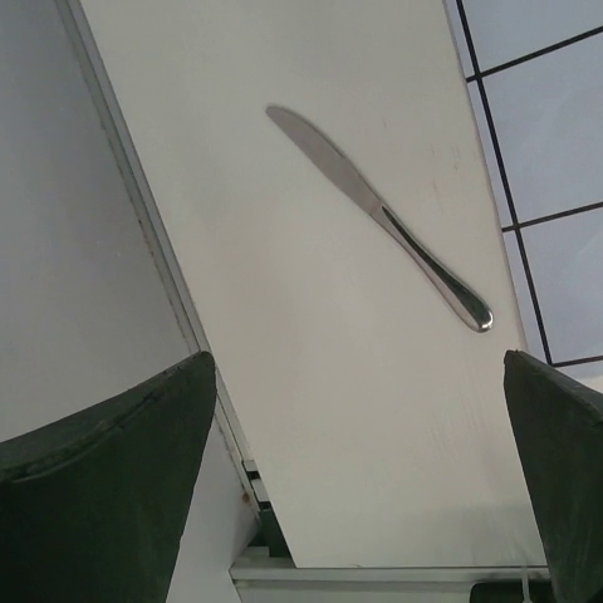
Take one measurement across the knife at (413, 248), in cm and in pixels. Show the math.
Real size ≈ 18.8 cm
Endpoints: (278, 106), (489, 328)
Apparent size = √((489 - 278)² + (328 - 106)²) = 306 px
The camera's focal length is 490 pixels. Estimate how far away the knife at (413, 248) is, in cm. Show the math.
Distance from the camera = focal length · real size / apparent size = 490 · 18.8 / 306 = 30.1 cm
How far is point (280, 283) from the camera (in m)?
0.334
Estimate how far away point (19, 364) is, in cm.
31.4
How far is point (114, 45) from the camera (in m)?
0.331
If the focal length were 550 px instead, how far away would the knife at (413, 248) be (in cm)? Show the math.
Distance from the camera = focal length · real size / apparent size = 550 · 18.8 / 306 = 33.8 cm
